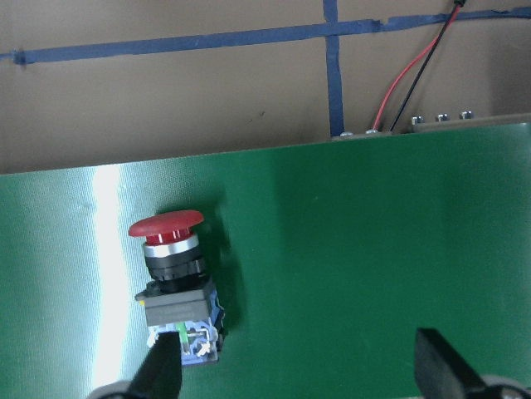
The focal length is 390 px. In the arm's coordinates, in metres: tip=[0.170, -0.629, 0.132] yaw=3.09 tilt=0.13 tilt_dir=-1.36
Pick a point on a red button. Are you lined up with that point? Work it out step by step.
Red button: pixel (168, 228)
Going straight down, the gripper lands at: (291, 299)
Offset right in the image: about -0.064 m
Offset up in the image: about 0.045 m
Image right, in the arm's axes = (cos(yaw), sin(yaw)) = (cos(3.09), sin(3.09)) = (-0.999, 0.052)
Image up, in the arm's axes = (-sin(yaw), cos(yaw)) = (-0.052, -0.999)
Move = offset right * image right + offset up * image up = -0.064 * (-0.999, 0.052) + 0.045 * (-0.052, -0.999) = (0.062, -0.048) m
Goal = tip + move = (0.170, -0.629) + (0.062, -0.048) = (0.232, -0.677) m
Length of the move = sqrt(0.062^2 + (-0.048)^2) = 0.078 m
Lined up (within 0.02 m)? 0.078 >= 0.02, so no
